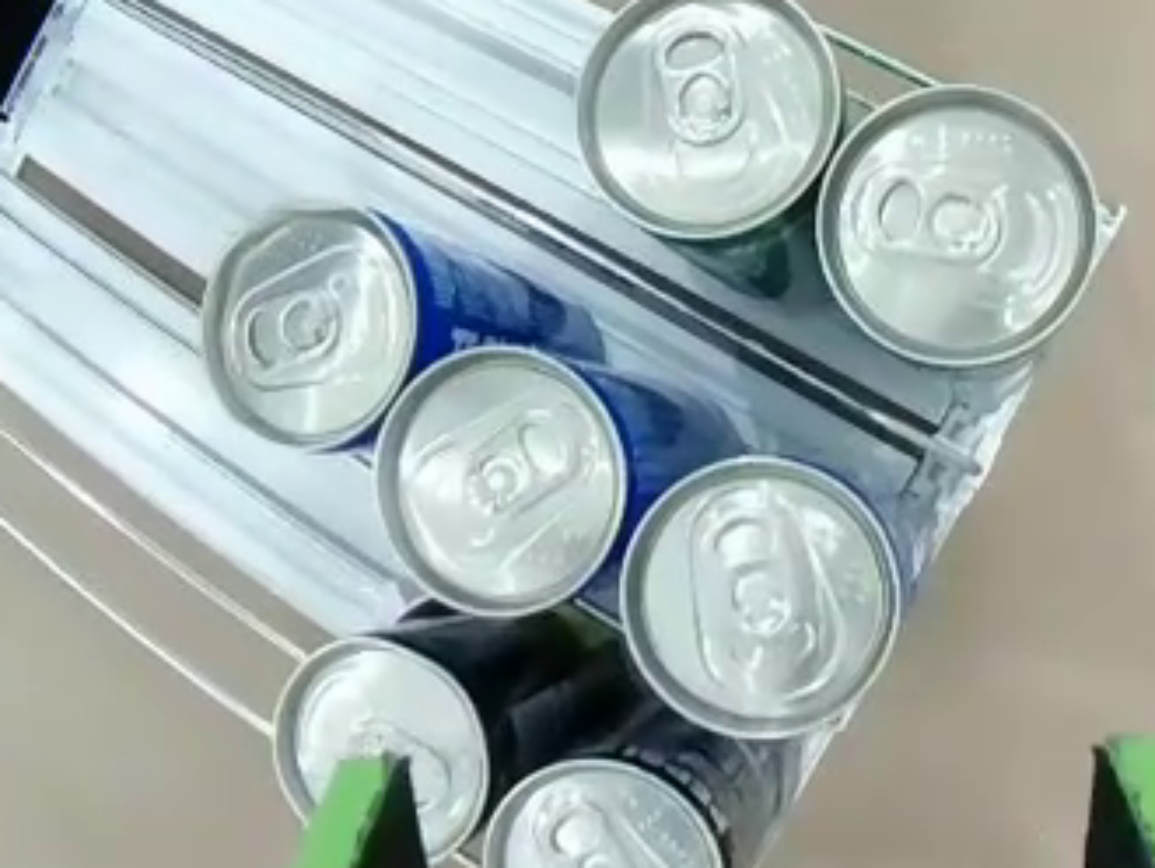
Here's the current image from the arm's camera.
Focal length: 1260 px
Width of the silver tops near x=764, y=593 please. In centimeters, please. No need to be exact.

About 5 cm.

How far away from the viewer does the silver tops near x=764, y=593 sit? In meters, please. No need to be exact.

About 0.23 m.

